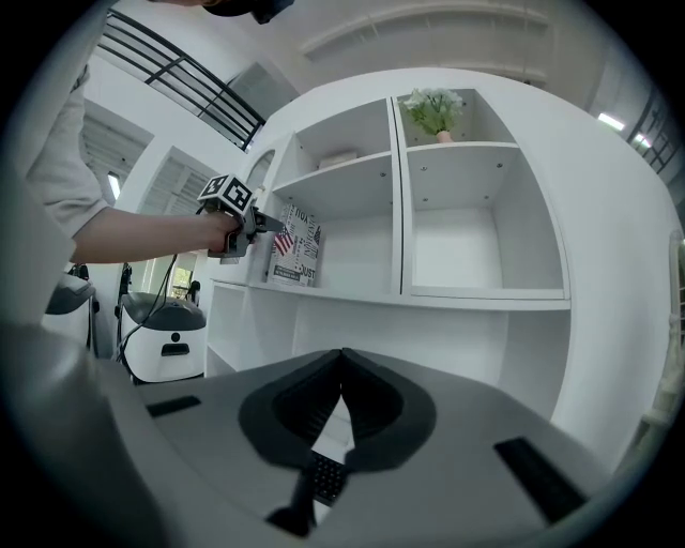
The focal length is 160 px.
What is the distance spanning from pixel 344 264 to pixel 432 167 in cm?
39.7

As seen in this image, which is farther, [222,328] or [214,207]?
[222,328]

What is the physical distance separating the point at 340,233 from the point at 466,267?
0.438m

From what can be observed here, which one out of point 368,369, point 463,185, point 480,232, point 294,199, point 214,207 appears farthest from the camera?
point 294,199

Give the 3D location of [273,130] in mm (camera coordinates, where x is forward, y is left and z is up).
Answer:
(1358, 764, 1567)

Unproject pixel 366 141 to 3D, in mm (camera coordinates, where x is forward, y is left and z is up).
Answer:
(555, -97, 535)

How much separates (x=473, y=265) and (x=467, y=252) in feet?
0.149

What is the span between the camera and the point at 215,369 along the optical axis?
0.504m

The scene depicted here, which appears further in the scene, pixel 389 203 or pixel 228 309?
pixel 228 309

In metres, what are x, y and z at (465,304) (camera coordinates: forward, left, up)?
(0.196, -0.173, -0.046)

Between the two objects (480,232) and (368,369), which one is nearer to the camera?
(368,369)

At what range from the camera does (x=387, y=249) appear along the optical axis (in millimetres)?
512

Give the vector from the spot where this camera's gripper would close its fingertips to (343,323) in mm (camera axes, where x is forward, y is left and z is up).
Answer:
(410, -7, -117)

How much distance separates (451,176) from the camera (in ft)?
1.064

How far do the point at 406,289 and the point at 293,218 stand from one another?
0.403 m

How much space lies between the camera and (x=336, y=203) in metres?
0.529

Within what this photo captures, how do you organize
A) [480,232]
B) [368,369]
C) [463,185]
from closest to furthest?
[368,369] → [463,185] → [480,232]

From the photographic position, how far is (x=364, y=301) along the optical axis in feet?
0.917

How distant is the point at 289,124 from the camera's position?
3.853 ft

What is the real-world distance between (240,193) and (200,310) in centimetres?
96.6

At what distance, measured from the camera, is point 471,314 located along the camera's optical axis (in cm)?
36.4

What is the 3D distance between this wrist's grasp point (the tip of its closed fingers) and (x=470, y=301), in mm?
208

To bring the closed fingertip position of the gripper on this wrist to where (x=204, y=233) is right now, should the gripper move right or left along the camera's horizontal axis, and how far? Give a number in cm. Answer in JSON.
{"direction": "left", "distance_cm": 25.0}

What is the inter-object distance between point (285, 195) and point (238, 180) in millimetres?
250

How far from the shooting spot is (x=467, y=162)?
26.9cm

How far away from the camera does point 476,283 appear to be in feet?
1.249

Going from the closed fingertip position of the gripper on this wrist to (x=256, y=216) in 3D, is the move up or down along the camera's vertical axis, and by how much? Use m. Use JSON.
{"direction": "up", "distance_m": 0.177}
